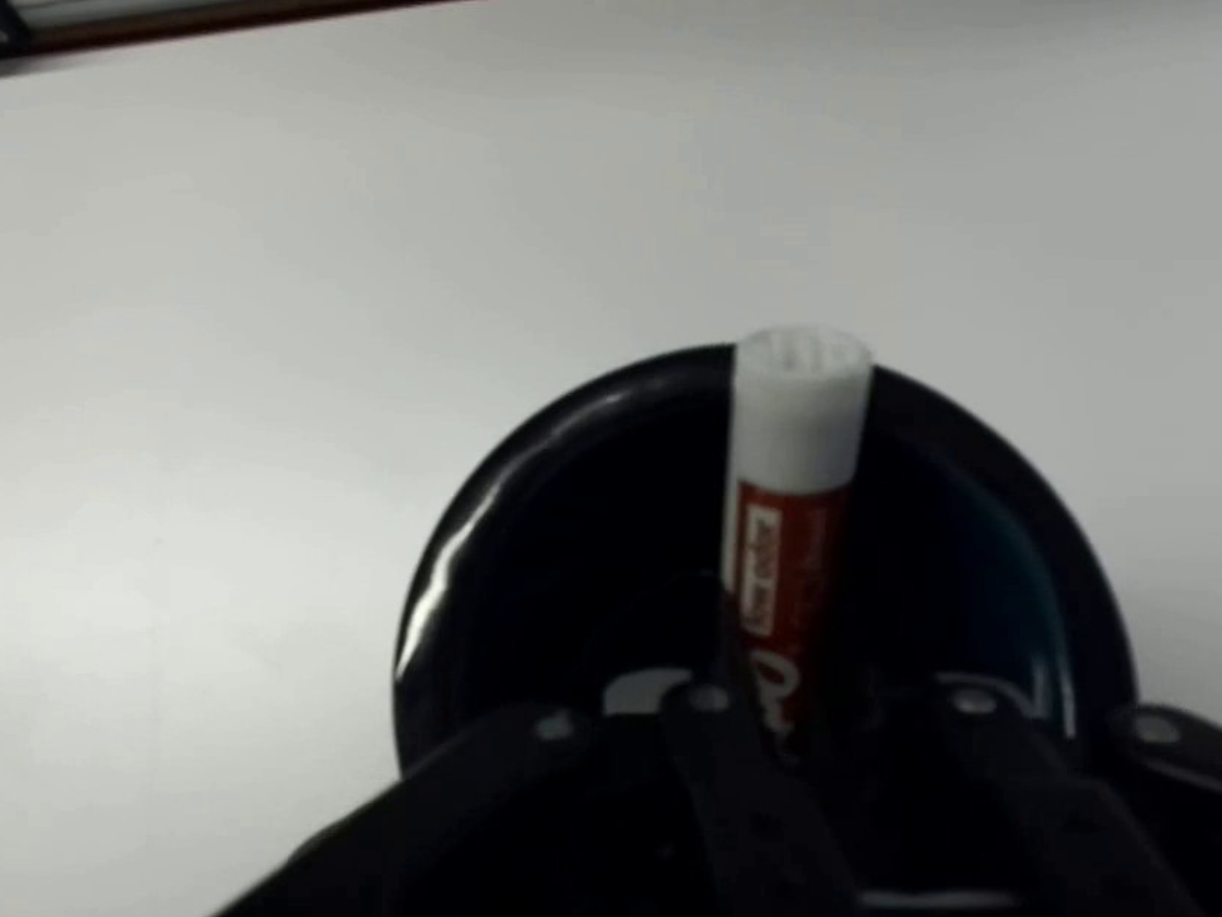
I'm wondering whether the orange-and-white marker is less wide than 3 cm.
yes
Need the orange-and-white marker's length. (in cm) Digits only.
6
